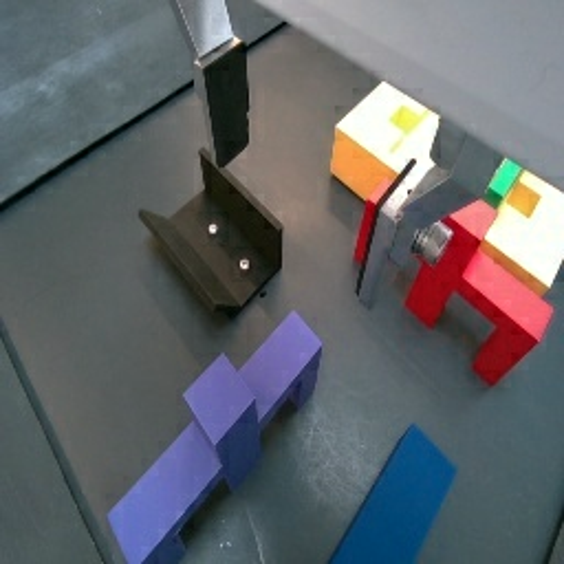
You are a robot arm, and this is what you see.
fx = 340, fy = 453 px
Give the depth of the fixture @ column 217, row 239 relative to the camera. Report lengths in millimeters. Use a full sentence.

Looking through the camera, the fixture @ column 217, row 239 is about 367 mm away.

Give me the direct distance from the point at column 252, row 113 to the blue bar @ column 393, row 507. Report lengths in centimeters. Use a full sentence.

The blue bar @ column 393, row 507 lies at a distance from the point at column 252, row 113 of about 39.4 cm.

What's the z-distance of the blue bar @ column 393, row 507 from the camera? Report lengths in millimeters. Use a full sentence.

The depth of the blue bar @ column 393, row 507 is 228 mm.

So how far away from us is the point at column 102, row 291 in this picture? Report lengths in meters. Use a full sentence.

The point at column 102, row 291 is at a depth of 0.344 m.

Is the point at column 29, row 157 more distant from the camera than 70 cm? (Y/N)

N

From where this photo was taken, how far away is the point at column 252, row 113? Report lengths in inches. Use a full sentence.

The point at column 252, row 113 sits 18.6 in from the camera.

